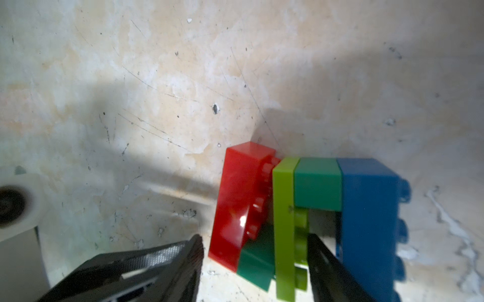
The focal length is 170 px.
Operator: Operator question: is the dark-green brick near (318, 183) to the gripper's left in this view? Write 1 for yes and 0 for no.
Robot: 0
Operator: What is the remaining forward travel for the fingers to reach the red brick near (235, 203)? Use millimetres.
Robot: ~7 millimetres
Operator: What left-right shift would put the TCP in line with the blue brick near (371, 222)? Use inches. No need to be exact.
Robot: right 2 inches
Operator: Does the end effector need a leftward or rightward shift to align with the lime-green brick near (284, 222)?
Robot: right
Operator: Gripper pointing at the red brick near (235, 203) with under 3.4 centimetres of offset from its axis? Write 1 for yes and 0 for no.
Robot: 1
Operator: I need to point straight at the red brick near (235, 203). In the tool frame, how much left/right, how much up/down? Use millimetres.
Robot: left 8 millimetres and up 21 millimetres
